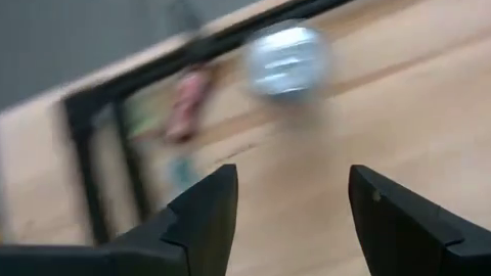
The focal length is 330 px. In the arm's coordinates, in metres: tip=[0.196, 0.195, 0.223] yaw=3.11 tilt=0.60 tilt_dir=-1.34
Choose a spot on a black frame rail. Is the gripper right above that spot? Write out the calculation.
Black frame rail: pixel (88, 100)
Going straight down, the gripper lands at: (319, 194)
Gap right in the image ≈ -0.260 m
Gap up in the image ≈ 0.108 m
Image right, in the arm's axes = (cos(yaw), sin(yaw)) = (cos(3.11), sin(3.11)) = (-1.000, 0.032)
Image up, in the arm's axes = (-sin(yaw), cos(yaw)) = (-0.032, -1.000)
Move = gap right * image right + gap up * image up = -0.260 * (-1.000, 0.032) + 0.108 * (-0.032, -1.000) = (0.257, -0.116) m
New position = tip + move = (0.196, 0.195) + (0.257, -0.116) = (0.453, 0.079) m
Length of the move = sqrt(0.257^2 + (-0.116)^2) = 0.282 m
Lined up (within 0.02 m)? 0.282 >= 0.02, so no
